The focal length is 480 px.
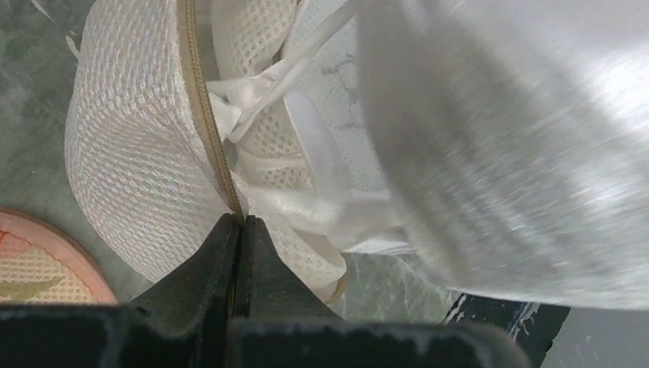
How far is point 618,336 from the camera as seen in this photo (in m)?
0.528

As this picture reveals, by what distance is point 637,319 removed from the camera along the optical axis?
549 millimetres

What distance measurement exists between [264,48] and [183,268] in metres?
0.128

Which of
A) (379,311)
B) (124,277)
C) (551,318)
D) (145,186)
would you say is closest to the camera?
(145,186)

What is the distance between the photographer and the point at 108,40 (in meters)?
0.144

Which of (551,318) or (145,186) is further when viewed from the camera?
(551,318)

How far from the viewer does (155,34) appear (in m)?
0.132

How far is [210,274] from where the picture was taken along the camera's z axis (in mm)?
94

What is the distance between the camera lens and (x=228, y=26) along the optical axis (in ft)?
0.615

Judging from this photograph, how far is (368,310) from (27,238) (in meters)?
0.229

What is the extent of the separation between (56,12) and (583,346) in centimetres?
52.2

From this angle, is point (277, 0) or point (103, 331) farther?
point (277, 0)

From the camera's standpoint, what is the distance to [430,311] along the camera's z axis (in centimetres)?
38.3

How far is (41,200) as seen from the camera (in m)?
0.227

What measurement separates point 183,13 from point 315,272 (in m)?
0.100

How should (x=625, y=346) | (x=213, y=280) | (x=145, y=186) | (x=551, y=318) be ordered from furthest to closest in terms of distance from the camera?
1. (x=625, y=346)
2. (x=551, y=318)
3. (x=145, y=186)
4. (x=213, y=280)

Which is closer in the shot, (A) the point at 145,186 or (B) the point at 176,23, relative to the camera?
(B) the point at 176,23

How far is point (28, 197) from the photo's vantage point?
8.80 inches

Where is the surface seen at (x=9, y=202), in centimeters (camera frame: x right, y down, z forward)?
(-15.5, 0.9, 21.9)

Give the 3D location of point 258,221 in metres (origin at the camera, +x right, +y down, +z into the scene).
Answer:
(-0.019, 0.010, 0.134)

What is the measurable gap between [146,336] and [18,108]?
0.770 ft

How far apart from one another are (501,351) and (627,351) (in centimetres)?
60.4

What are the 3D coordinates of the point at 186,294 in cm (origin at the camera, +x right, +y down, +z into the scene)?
(-2.4, 2.0, 8.3)
